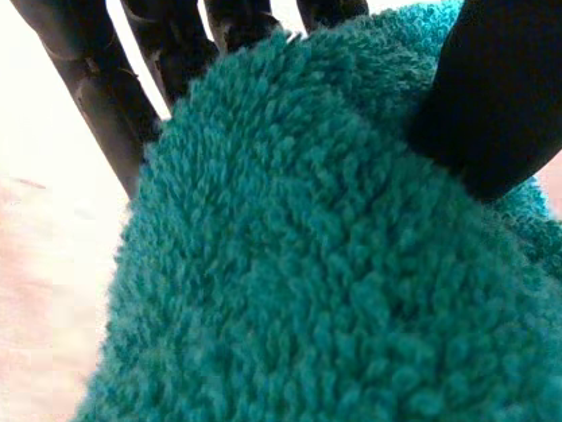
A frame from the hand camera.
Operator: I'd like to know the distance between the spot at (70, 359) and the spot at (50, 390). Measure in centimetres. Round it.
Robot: 3 centimetres
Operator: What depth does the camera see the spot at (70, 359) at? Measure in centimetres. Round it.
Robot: 56 centimetres
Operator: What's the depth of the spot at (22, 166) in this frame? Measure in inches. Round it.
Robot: 23 inches
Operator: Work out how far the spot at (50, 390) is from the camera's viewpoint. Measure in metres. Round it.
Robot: 0.55 metres
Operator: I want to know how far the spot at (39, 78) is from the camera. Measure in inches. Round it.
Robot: 25 inches
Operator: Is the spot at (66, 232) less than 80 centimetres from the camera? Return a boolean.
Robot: true
